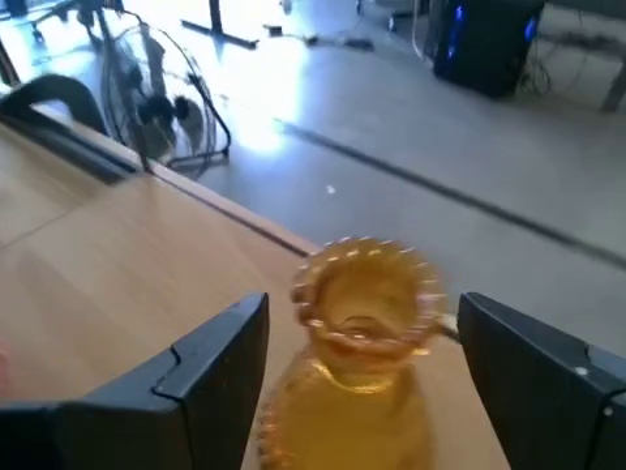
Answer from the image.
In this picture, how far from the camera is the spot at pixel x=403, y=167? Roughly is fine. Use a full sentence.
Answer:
The camera sees the spot at pixel x=403, y=167 at a depth of 1.9 m.
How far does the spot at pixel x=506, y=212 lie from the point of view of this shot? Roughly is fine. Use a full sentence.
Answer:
The depth at the spot at pixel x=506, y=212 is 1.7 m.
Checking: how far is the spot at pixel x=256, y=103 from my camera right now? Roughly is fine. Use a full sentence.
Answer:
Along the camera's viewing axis, the spot at pixel x=256, y=103 is 2.3 m out.
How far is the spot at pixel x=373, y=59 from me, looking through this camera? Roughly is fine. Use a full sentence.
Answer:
Along the camera's viewing axis, the spot at pixel x=373, y=59 is 2.8 m out.
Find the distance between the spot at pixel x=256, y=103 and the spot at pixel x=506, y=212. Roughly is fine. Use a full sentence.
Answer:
Between the spot at pixel x=256, y=103 and the spot at pixel x=506, y=212, the distance is 1.4 m.
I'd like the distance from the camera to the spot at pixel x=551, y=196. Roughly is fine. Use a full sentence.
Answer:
The image puts the spot at pixel x=551, y=196 at a depth of 1.8 m.
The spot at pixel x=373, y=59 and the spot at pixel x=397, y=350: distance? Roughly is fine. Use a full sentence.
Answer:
The distance from the spot at pixel x=373, y=59 to the spot at pixel x=397, y=350 is 3.0 m.
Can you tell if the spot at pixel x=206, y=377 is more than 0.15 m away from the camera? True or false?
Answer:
false
